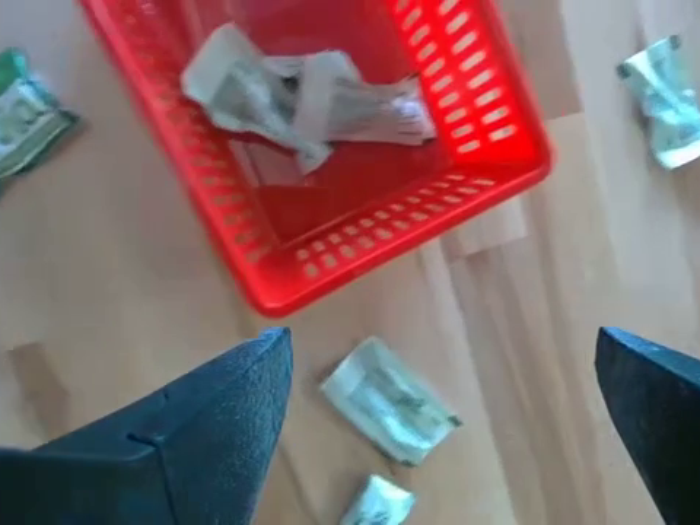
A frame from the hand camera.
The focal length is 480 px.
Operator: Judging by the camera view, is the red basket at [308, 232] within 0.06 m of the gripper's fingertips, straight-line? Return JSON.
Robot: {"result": false}
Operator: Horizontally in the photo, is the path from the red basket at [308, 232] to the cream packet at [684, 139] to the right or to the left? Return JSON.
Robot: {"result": "right"}
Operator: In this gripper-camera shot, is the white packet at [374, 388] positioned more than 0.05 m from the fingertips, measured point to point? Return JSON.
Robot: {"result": true}
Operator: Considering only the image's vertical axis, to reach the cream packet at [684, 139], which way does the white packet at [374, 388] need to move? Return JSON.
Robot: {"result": "up"}
